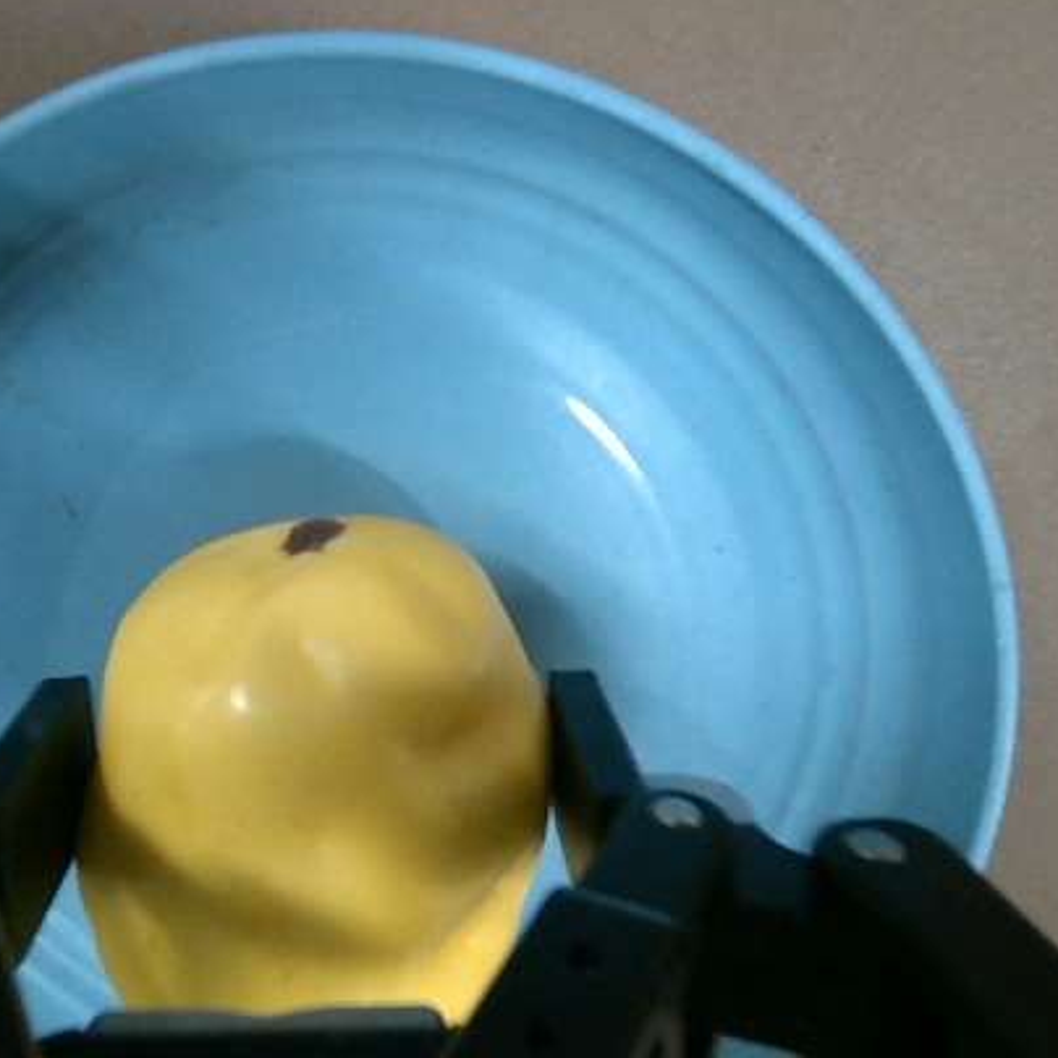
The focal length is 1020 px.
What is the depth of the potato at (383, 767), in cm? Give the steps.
True span ≈ 6.0 cm
Edge pixels: (97, 759), (548, 772)
Apparent span = √((548 - 97)² + (772 - 759)²) = 451 px
Depth = focal length · true span / apparent span = 1020 · 6.0 / 451 = 13.6 cm
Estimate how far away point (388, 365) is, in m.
0.162
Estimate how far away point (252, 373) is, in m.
0.164
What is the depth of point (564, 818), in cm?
13.3
